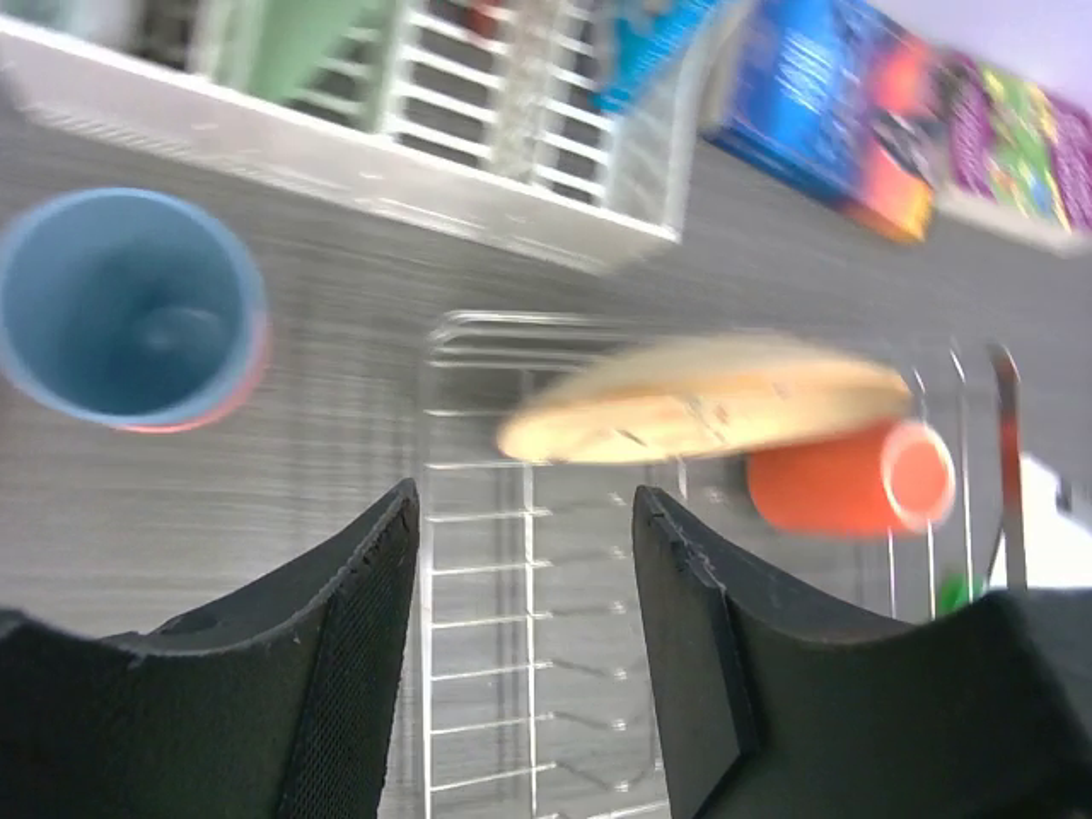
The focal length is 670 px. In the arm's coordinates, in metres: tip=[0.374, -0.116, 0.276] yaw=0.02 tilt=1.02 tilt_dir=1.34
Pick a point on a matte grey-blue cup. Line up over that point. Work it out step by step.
Matte grey-blue cup: pixel (133, 323)
Where the gripper would land: (367, 484)
Gap right in the picture ≈ -0.117 m
Gap up in the picture ≈ 0.077 m
Picture right, in the arm's axes = (cos(yaw), sin(yaw)) = (cos(0.02), sin(0.02)) = (1.000, 0.020)
Picture up, in the arm's axes = (-sin(yaw), cos(yaw)) = (-0.020, 1.000)
Move = gap right · picture right + gap up · picture up = -0.117 · (1.000, 0.020) + 0.077 · (-0.020, 1.000) = (-0.119, 0.075) m
New position = tip + move = (0.374, -0.116) + (-0.119, 0.075) = (0.255, -0.041) m
Distance to move = √((-0.119)² + 0.075²) = 0.141 m
Lined up before the move (within 0.02 m)? 0.141 ≥ 0.02, so no
